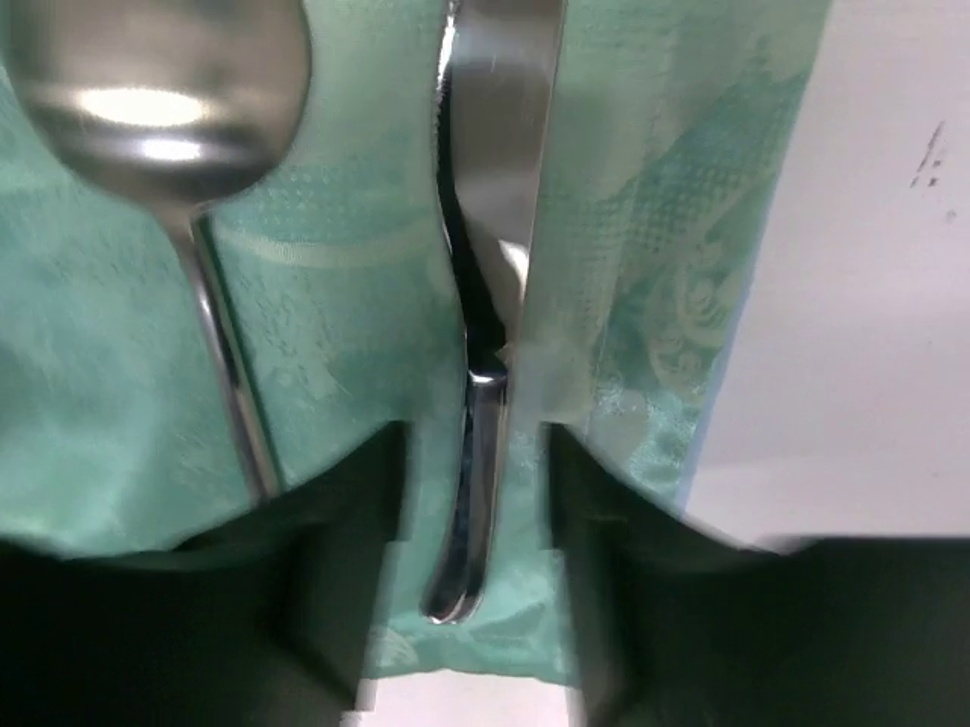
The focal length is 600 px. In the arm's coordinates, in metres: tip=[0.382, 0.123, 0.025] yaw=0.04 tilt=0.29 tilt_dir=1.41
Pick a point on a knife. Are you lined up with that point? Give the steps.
Knife: pixel (500, 44)
Going straight down, the gripper lands at: (475, 435)
Offset right in the image ≈ 0.007 m
Offset up in the image ≈ 0.087 m
Image right, in the arm's axes = (cos(yaw), sin(yaw)) = (cos(0.04), sin(0.04)) = (0.999, 0.040)
Image up, in the arm's axes = (-sin(yaw), cos(yaw)) = (-0.040, 0.999)
Move = offset right × image right + offset up × image up = 0.007 × (0.999, 0.040) + 0.087 × (-0.040, 0.999) = (0.004, 0.087) m
New position = tip + move = (0.382, 0.123) + (0.004, 0.087) = (0.386, 0.210) m
Length of the move = √(0.004² + 0.087²) = 0.087 m
Lined up (within 0.02 m)? 0.087 ≥ 0.02, so no
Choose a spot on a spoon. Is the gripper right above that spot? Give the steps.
Spoon: pixel (170, 102)
Going straight down, the gripper lands at: (475, 435)
Offset right in the image ≈ -0.050 m
Offset up in the image ≈ 0.079 m
Image right, in the arm's axes = (cos(yaw), sin(yaw)) = (cos(0.04), sin(0.04)) = (0.999, 0.040)
Image up, in the arm's axes = (-sin(yaw), cos(yaw)) = (-0.040, 0.999)
Move = offset right × image right + offset up × image up = -0.050 × (0.999, 0.040) + 0.079 × (-0.040, 0.999) = (-0.053, 0.077) m
New position = tip + move = (0.382, 0.123) + (-0.053, 0.077) = (0.329, 0.200) m
Length of the move = √((-0.053)² + 0.077²) = 0.093 m
Lined up (within 0.02 m)? 0.093 ≥ 0.02, so no
